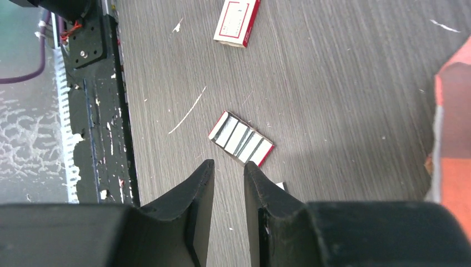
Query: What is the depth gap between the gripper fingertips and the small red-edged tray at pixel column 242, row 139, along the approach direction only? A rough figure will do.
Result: About 0.09 m, forward only.
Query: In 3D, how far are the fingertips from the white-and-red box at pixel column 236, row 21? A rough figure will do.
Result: 0.20 m.
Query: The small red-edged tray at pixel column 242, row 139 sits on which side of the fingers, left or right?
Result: Right for the small red-edged tray at pixel column 242, row 139.
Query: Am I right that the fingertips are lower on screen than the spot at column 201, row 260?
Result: No.
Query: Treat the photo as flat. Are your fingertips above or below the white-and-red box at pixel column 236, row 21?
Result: In the photo, the fingertips are below the white-and-red box at pixel column 236, row 21.
